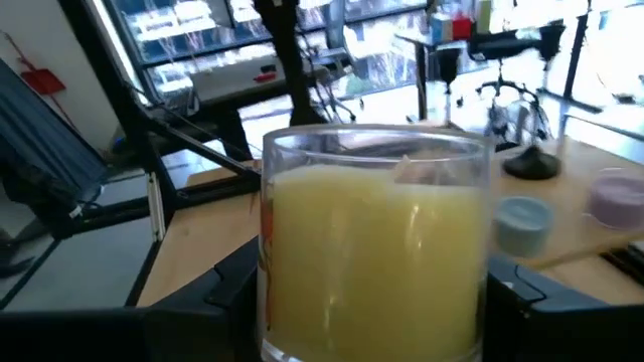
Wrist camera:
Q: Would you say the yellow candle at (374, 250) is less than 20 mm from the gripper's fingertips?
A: nope
